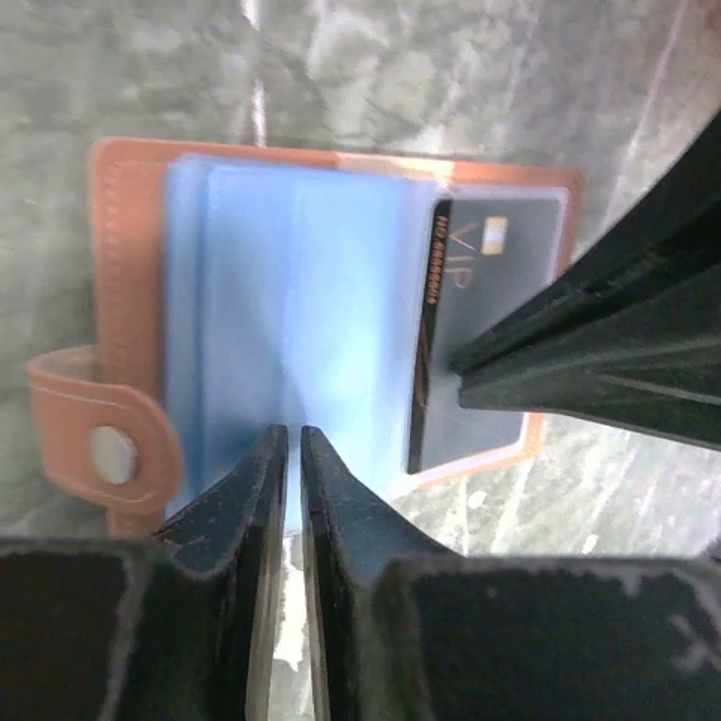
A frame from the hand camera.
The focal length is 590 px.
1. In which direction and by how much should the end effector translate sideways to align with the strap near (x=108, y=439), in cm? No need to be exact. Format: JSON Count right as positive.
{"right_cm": -4}
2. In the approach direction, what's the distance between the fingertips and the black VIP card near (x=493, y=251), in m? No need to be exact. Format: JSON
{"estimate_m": 0.06}
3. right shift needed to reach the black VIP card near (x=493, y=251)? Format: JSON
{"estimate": true}
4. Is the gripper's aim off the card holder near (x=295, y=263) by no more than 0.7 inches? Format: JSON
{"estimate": false}
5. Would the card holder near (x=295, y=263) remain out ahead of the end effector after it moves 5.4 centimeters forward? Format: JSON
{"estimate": false}
